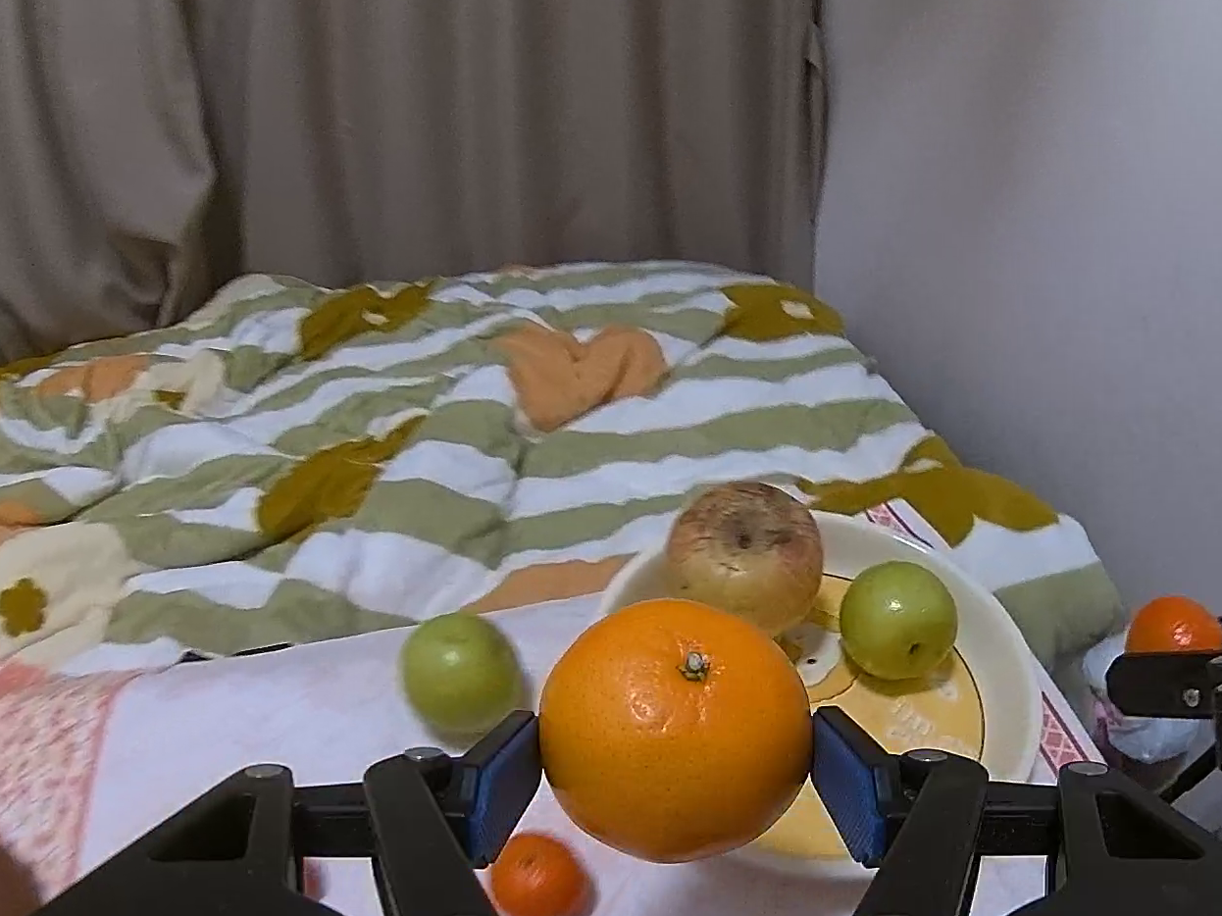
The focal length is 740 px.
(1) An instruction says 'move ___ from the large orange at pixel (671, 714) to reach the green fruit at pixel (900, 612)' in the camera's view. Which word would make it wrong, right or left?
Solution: left
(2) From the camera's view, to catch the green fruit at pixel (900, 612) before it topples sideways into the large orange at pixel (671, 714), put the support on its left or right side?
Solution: left
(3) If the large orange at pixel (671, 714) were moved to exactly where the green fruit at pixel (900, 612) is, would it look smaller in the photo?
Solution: yes
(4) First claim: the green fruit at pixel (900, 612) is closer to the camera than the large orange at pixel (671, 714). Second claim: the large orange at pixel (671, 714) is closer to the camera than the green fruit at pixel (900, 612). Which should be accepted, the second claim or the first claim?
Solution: the second claim
